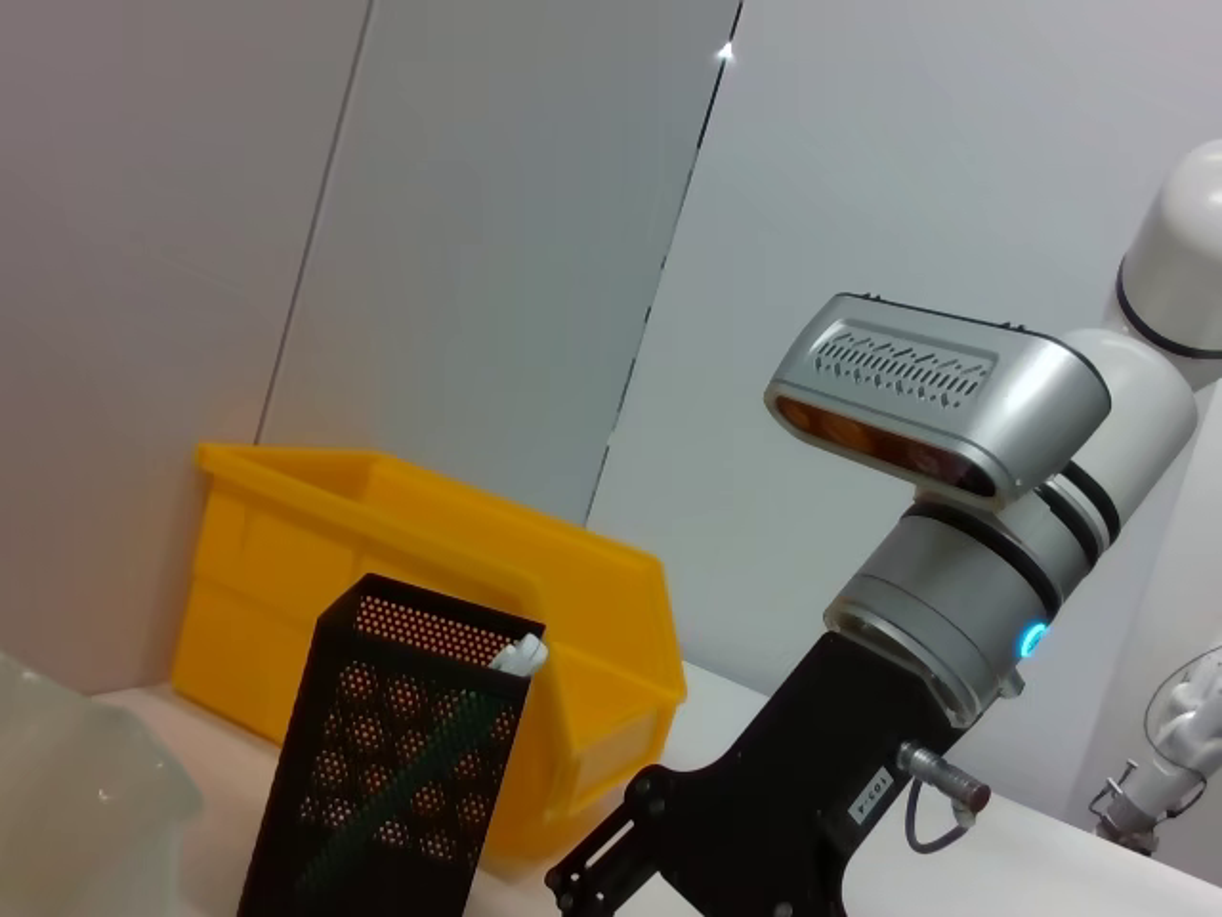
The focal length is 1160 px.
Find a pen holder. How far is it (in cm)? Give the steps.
Location: (405, 721)
Edge pixels: (285, 739), (494, 797)
Span in pixels = √((494 - 285)² + (797 - 739)²) = 217 px
Actual span ≈ 7.0 cm
Depth = focal length · actual span / span in pixels = 1160 · 7.0 / 217 = 37.4 cm
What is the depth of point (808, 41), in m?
0.872
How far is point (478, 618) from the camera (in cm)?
43.9
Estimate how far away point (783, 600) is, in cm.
88.9
